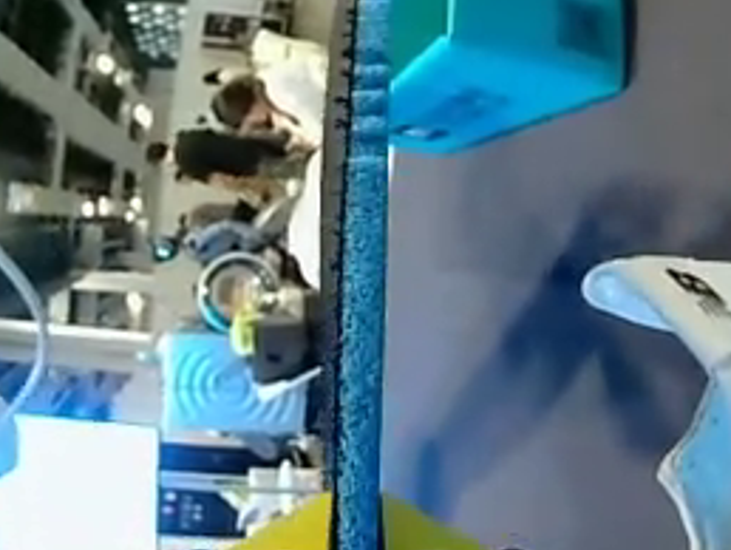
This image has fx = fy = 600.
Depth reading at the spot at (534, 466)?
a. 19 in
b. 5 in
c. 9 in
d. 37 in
a
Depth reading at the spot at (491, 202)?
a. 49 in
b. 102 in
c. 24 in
c
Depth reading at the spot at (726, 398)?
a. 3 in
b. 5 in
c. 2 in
b
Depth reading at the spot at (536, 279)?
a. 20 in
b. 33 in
a
